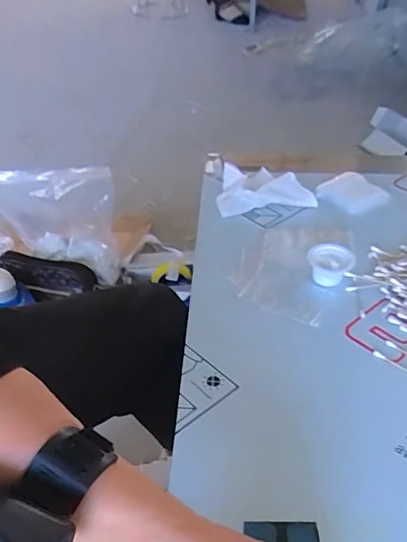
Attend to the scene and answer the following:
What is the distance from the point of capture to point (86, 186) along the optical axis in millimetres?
1080

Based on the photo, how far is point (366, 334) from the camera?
19.99 inches

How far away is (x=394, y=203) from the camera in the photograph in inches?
28.35

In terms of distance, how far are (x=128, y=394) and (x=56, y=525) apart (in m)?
0.268

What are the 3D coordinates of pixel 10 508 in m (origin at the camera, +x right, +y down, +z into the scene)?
(-0.097, 0.118, 0.208)

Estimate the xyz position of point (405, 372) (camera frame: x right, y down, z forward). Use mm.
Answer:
(205, 107, 458)

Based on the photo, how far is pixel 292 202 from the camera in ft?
2.278

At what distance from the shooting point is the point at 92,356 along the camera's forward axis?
1.551ft

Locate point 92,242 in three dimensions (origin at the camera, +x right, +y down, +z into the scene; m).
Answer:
(-0.265, -0.047, 1.155)

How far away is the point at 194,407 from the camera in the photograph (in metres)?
0.431

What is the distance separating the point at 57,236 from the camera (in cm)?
118.3

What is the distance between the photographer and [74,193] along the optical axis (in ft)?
3.604

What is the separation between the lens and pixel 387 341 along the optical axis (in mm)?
495

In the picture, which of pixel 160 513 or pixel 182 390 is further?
pixel 182 390

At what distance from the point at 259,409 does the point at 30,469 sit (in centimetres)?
24.3

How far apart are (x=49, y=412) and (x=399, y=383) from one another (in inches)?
13.38

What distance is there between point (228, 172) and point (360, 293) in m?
0.276

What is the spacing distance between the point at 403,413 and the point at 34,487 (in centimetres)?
33.7

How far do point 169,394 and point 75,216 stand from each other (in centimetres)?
74.5
